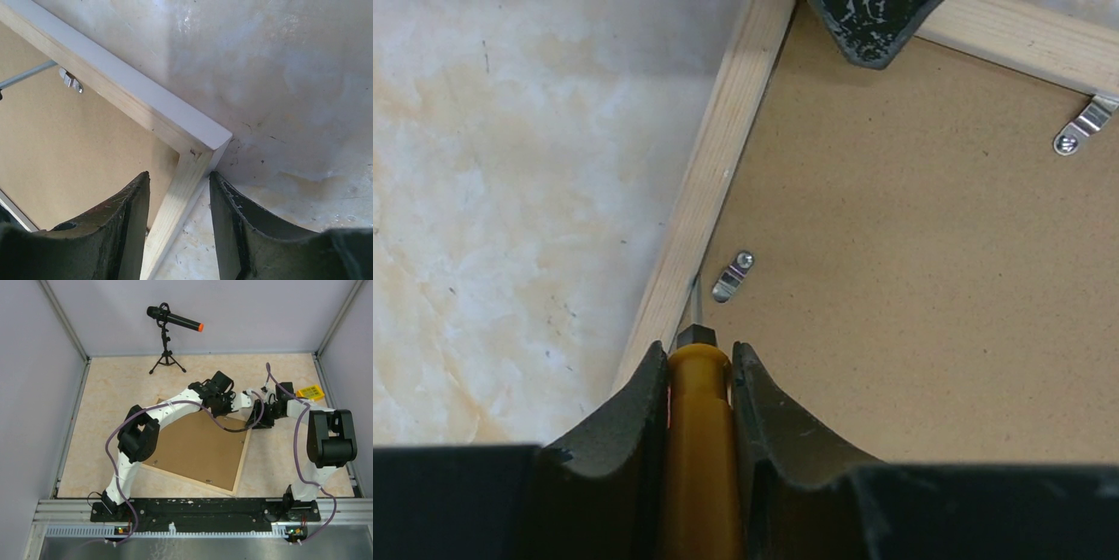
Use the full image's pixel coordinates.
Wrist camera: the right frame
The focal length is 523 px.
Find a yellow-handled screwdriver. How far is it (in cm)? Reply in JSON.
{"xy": [704, 458], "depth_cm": 10.0}
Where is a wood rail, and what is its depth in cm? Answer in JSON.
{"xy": [717, 181], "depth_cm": 19.0}
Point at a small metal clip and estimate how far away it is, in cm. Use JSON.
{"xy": [731, 275], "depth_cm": 19.8}
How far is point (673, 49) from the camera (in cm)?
19.3
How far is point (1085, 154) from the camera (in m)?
0.161
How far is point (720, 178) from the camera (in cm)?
18.9
